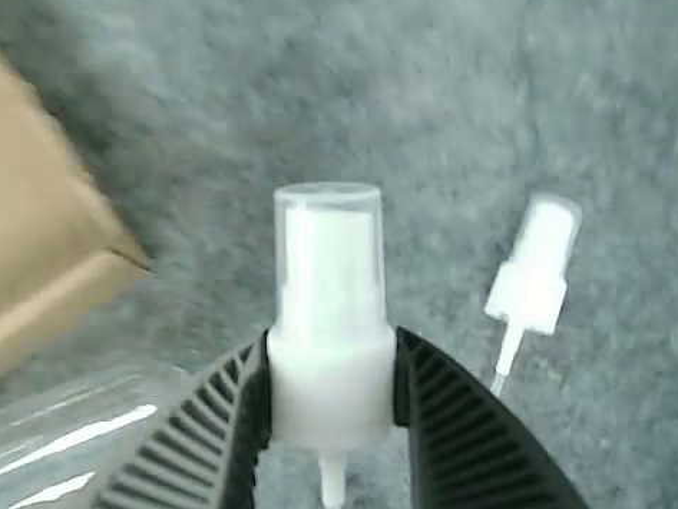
1. Range to the surface at (185, 278)?
About 20.2 cm
2. Range to the surface at (518, 220)?
About 20.6 cm
3. Range to the surface at (327, 37)?
About 20.8 cm
4. Range to the surface at (323, 395)?
About 11.5 cm
5. Range to the surface at (294, 482)?
About 19.8 cm
6. Range to the surface at (482, 211)?
About 20.6 cm
7. Distance, the surface at (327, 37) to the surface at (518, 220)?
About 8.4 cm
8. Depth of the surface at (326, 245) from the viewer?
About 10.9 cm
